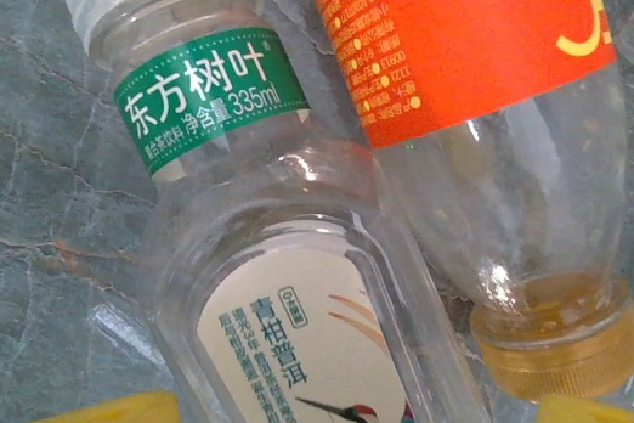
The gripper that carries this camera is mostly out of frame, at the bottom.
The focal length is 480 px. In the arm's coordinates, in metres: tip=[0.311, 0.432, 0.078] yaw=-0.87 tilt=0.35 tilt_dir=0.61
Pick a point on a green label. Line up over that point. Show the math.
Green label: at (221, 82)
Where the gripper would land: (359, 414)
Error right in the image ≈ -0.026 m
Error up in the image ≈ 0.065 m
Image right, in the arm's axes = (cos(yaw), sin(yaw)) = (cos(-0.87), sin(-0.87)) = (0.645, -0.764)
Image up, in the arm's axes = (-sin(yaw), cos(yaw)) = (0.764, 0.645)
Move = error right * image right + error up * image up = -0.026 * (0.645, -0.764) + 0.065 * (0.764, 0.645) = (0.033, 0.062) m
New position = tip + move = (0.311, 0.432) + (0.033, 0.062) = (0.344, 0.494) m
Length of the move = sqrt(0.033^2 + 0.062^2) = 0.070 m
Lined up to begin with (within 0.02 m)? 0.070 >= 0.02, so no
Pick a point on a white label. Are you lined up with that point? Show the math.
White label: at (292, 337)
Where the gripper would land: (359, 414)
Error right in the image ≈ -0.012 m
Error up in the image ≈ 0.017 m
Image right, in the arm's axes = (cos(yaw), sin(yaw)) = (cos(-0.87), sin(-0.87)) = (0.645, -0.764)
Image up, in the arm's axes = (-sin(yaw), cos(yaw)) = (0.764, 0.645)
Move = error right * image right + error up * image up = -0.012 * (0.645, -0.764) + 0.017 * (0.764, 0.645) = (0.005, 0.020) m
New position = tip + move = (0.311, 0.432) + (0.005, 0.020) = (0.316, 0.452) m
Length of the move = sqrt(0.005^2 + 0.020^2) = 0.021 m
Lined up (within 0.02 m)? 0.021 >= 0.02, so no
